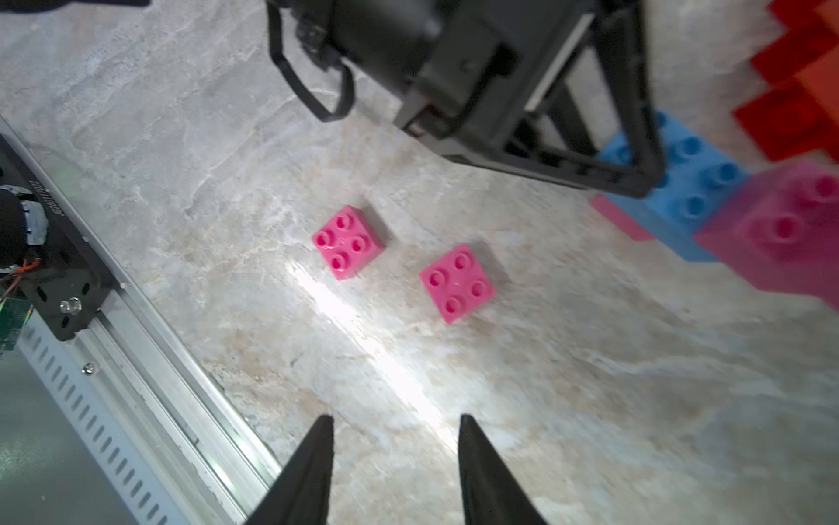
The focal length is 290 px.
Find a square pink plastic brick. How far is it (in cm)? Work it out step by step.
Pixel: (455, 281)
Endpoints: (441, 258), (472, 310)
Size in the image = √((472 − 441)² + (310 − 258)²) = 61 px
Actual size ≈ 3.2 cm
Depth = focal length × actual size ÷ size in the image = 290 × 3.2 ÷ 61 = 15.2 cm
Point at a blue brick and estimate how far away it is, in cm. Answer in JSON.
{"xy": [706, 177], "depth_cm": 11.9}
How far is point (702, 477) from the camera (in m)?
0.154
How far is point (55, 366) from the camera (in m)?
0.255
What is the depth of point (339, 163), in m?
0.199
